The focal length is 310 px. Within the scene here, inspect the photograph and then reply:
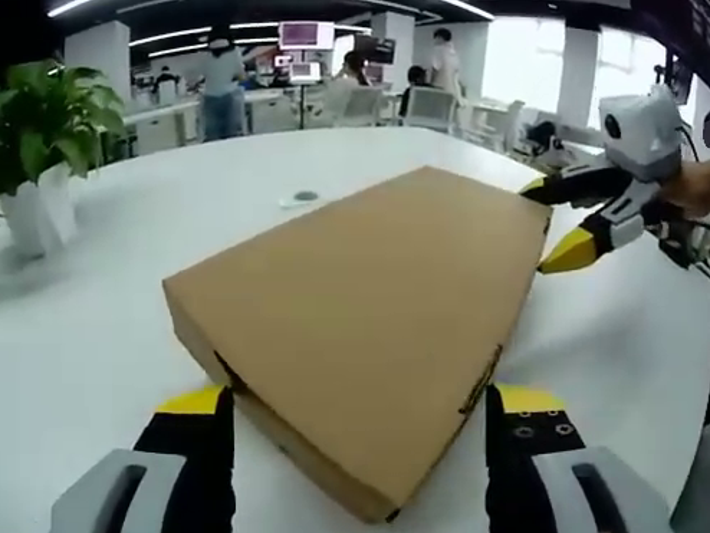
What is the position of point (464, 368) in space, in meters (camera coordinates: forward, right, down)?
(0.105, 0.041, 0.039)

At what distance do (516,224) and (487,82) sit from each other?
19.382ft

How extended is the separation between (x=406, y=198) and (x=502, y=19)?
20.303 feet

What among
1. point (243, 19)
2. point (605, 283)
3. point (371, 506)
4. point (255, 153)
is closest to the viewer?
point (371, 506)

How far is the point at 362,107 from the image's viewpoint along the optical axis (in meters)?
2.391

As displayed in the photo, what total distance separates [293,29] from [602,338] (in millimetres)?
3589

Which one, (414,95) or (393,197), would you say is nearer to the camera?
(393,197)

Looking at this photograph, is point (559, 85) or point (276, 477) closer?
point (276, 477)

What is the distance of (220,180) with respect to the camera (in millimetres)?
529

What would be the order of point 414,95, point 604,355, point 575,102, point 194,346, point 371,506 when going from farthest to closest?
point 575,102, point 414,95, point 604,355, point 194,346, point 371,506

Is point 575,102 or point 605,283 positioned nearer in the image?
point 605,283

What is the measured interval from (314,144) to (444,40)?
3109mm

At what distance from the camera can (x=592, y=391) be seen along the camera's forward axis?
18.2cm

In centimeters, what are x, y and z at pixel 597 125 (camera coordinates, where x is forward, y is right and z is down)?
(311.4, 364.5, -208.0)

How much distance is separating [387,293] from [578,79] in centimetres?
538.3

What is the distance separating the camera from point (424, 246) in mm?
176

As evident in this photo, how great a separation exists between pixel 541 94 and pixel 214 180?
210.42 inches

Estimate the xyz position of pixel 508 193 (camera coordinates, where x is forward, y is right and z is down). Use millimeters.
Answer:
(269, 152, -72)

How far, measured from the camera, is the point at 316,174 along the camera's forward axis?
553 mm

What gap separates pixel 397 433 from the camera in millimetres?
85

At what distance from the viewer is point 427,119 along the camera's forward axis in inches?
101.06

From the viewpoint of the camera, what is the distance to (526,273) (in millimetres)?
159

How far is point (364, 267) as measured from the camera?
0.154 metres
